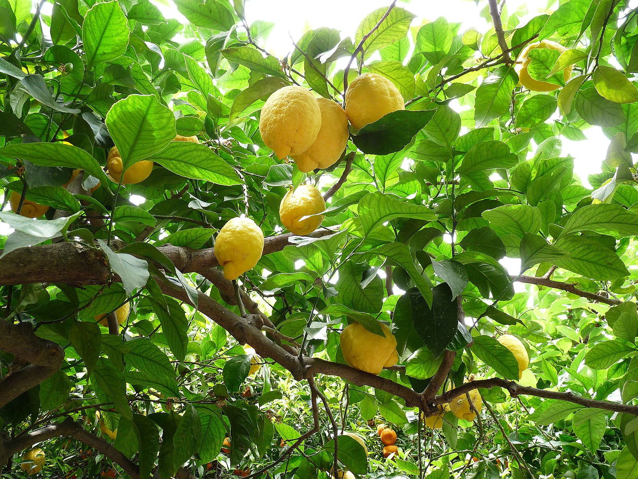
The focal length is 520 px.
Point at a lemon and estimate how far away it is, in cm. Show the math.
Pixel: (326, 139)
Edge pixels: (311, 171), (339, 106)
Apparent span = sqrt((339 - 311)^2 + (171 - 106)^2) = 71 px
Actual span ≈ 8.3 cm
Distance from the camera = focal length * actual span / apparent span = 520 * 8.3 / 71 = 60.8 cm
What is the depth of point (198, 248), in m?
0.752
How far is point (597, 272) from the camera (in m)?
0.676
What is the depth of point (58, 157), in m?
0.536
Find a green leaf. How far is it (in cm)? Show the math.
Pixel: (196, 163)
Edge pixels: (156, 152), (242, 181)
Apparent span = sqrt((242 - 156)^2 + (181 - 152)^2) = 91 px
Actual span ≈ 10.6 cm
Distance from the camera = focal length * actual span / apparent span = 520 * 10.6 / 91 = 60.6 cm
